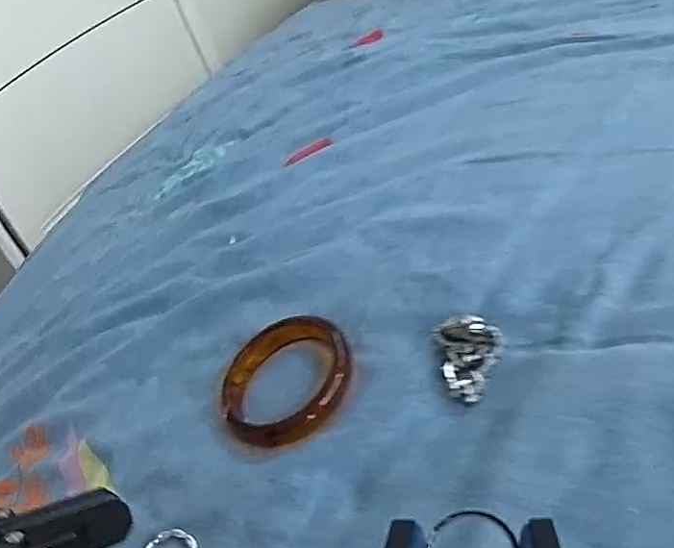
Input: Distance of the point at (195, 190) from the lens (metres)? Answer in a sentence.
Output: In camera coordinates, the point at (195, 190) has a depth of 0.583 m.
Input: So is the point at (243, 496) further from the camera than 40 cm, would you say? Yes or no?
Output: No
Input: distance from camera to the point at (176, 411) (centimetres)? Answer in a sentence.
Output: The point at (176, 411) sits 32.8 cm from the camera.
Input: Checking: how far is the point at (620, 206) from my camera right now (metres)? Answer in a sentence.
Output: Looking through the camera, the point at (620, 206) is about 0.303 m away.
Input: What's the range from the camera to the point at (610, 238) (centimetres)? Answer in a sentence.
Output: The range from the camera to the point at (610, 238) is 28.5 cm.
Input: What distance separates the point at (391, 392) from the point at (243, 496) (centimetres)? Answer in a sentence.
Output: The distance from the point at (391, 392) to the point at (243, 496) is 8.6 cm.
